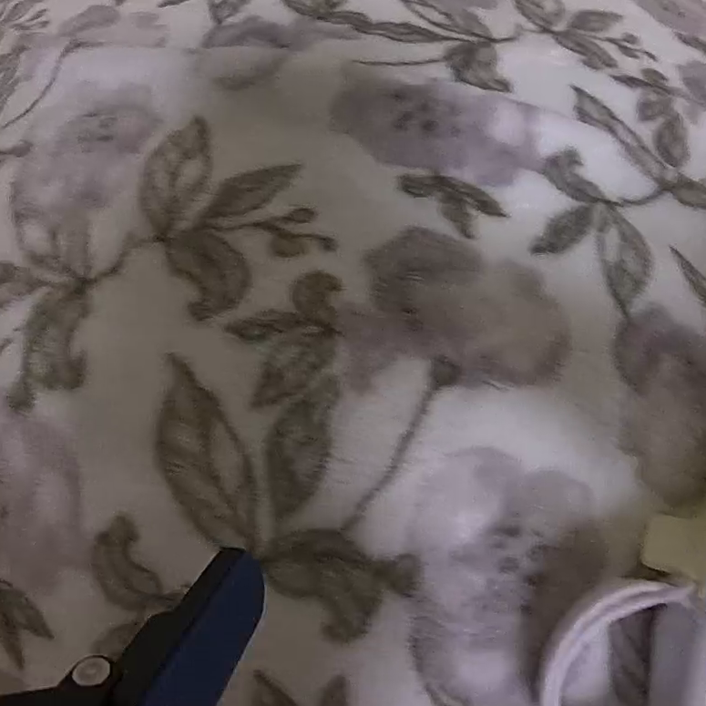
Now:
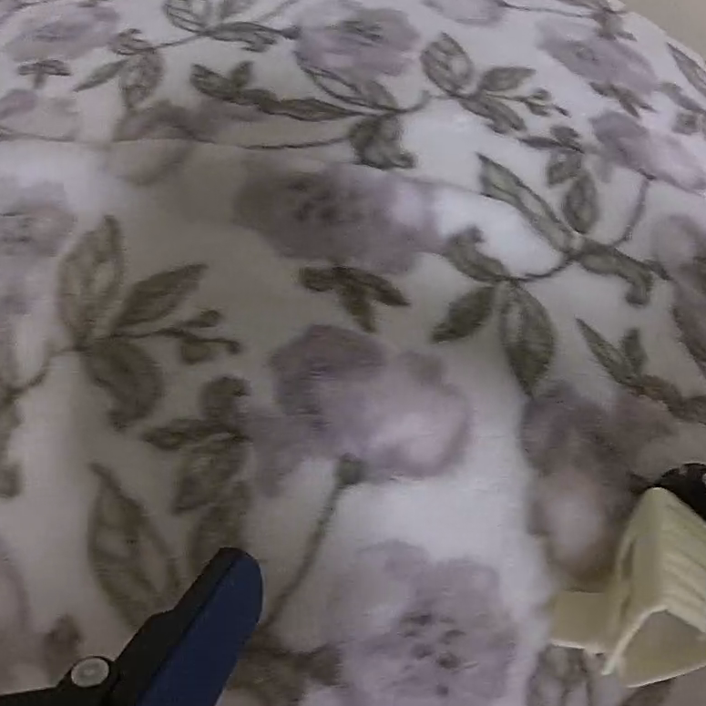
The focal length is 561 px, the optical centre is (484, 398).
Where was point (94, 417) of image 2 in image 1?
[173, 308]
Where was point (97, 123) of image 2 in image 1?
[184, 35]
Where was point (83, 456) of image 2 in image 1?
[158, 347]
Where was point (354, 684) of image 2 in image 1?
[433, 597]
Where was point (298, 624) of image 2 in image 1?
[380, 529]
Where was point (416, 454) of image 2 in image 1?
[513, 360]
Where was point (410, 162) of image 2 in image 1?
[506, 87]
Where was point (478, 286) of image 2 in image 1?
[576, 205]
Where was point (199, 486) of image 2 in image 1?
[283, 378]
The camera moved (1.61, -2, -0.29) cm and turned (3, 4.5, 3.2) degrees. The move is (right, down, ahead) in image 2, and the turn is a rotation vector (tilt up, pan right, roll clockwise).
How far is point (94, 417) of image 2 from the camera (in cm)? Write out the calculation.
Match in image 1: (173, 308)
Lens distortion: too large to triangulate
Depth: about 14.4 cm
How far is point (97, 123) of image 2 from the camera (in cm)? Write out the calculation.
Match in image 1: (184, 35)
Lens distortion: too large to triangulate
Depth: about 17.5 cm
